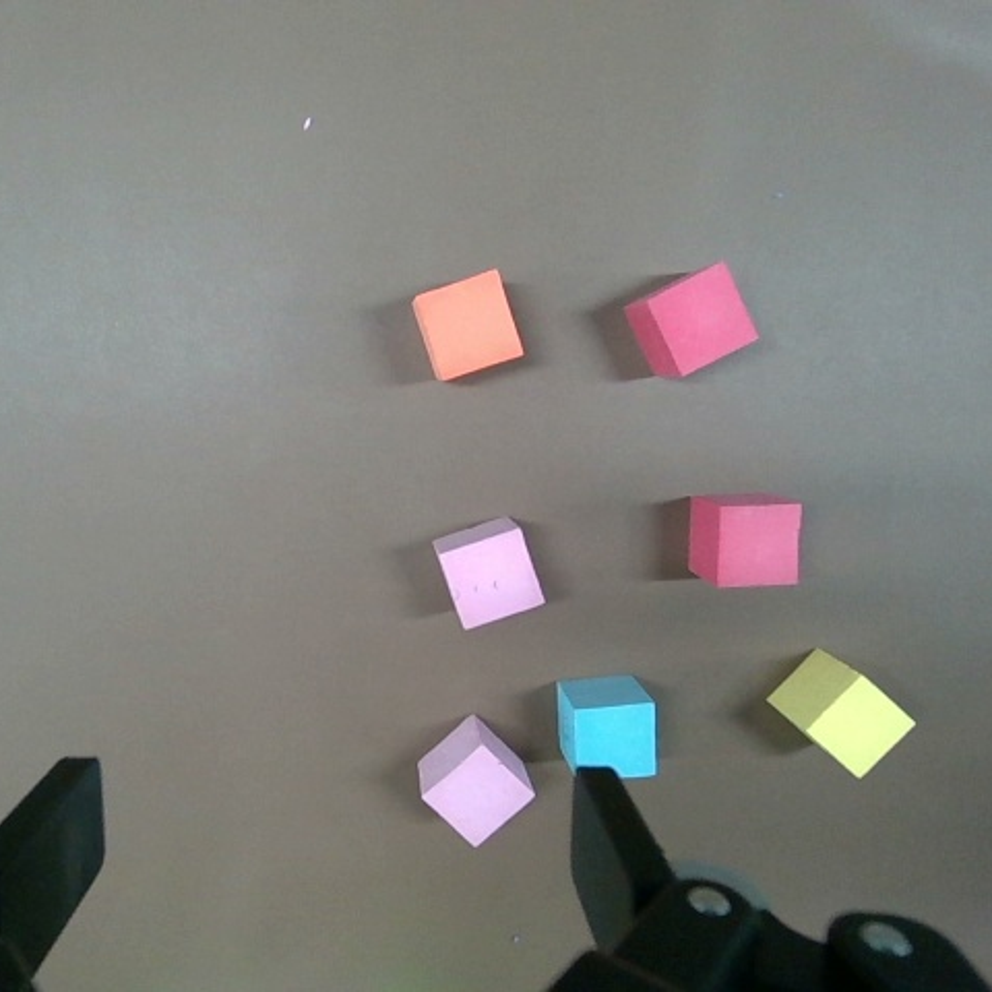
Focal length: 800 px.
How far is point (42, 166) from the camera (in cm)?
59.5
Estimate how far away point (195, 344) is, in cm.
61.5
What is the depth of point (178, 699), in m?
0.66
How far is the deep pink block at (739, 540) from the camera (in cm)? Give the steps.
Actual size ≈ 7.5 cm
Edges: (691, 540), (798, 540)
Size in the image = 798 − 691 = 107 px
Depth = focal length × actual size ÷ size in the image = 800 × 7.5 ÷ 107 = 56.1 cm
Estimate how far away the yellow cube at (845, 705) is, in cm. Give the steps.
Actual size ≈ 6.1 cm
Edges: (814, 742), (868, 680)
Size in the image = √((868 − 814)² + (742 − 680)²) = 82 px
Depth = focal length × actual size ÷ size in the image = 800 × 6.1 ÷ 82 = 59.5 cm
